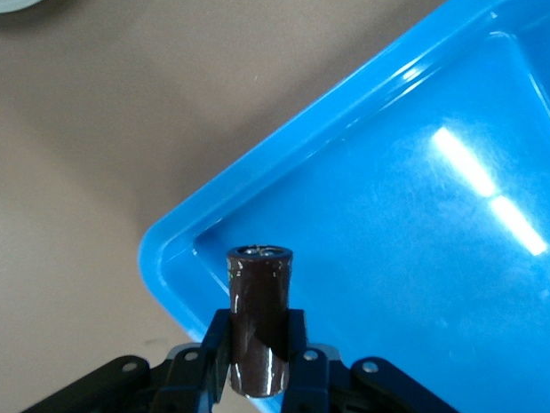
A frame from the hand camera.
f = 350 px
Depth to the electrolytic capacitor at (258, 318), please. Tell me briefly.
I'd say 139 mm.

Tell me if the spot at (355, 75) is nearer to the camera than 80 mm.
No

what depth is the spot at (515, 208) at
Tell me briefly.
It's about 192 mm away.

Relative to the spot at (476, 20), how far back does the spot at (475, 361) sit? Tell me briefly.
That's about 90 mm.

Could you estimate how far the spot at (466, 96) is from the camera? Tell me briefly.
175 mm from the camera.

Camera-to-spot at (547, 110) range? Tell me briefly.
Approximately 173 mm.

